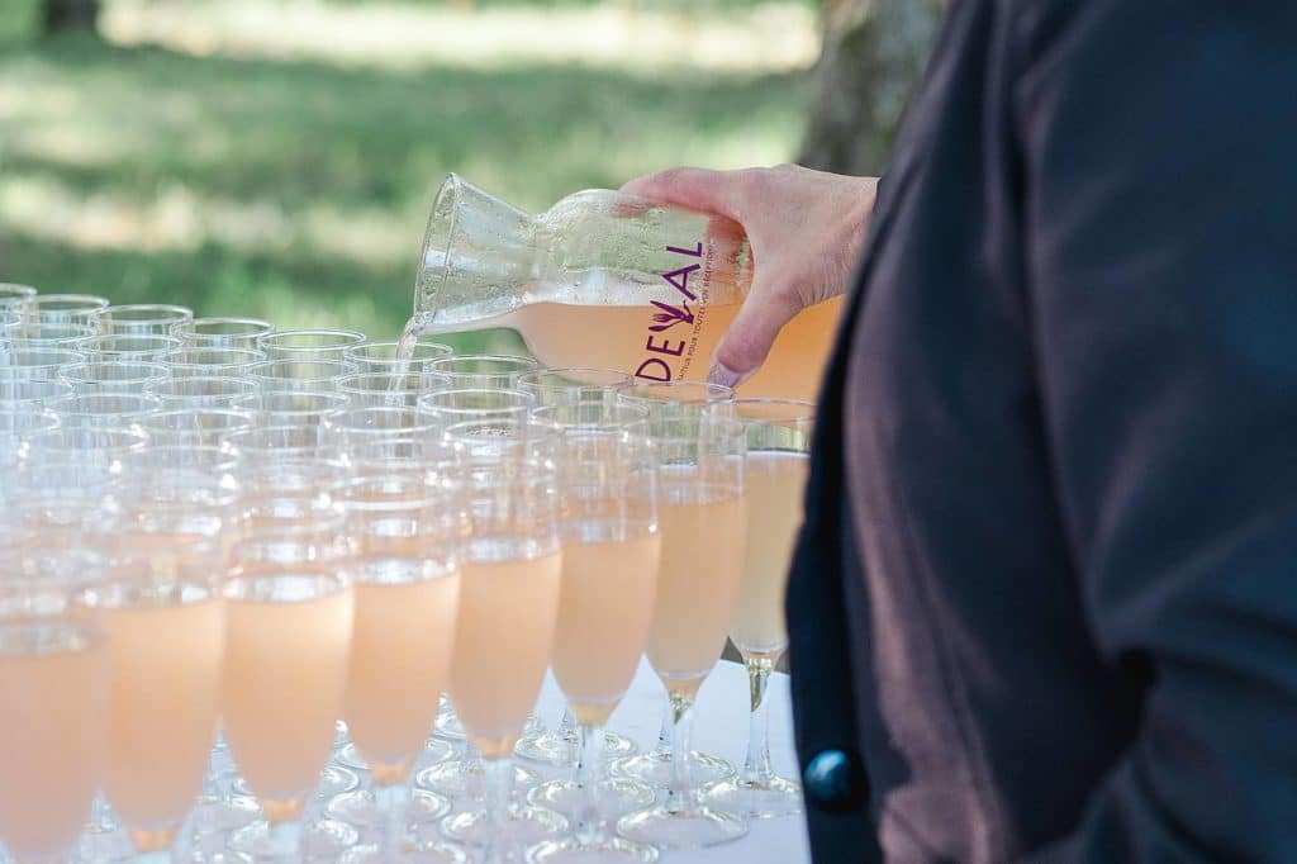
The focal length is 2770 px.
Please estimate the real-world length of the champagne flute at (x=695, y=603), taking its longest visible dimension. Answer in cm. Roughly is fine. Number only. 20
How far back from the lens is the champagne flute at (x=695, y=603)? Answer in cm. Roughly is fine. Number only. 123
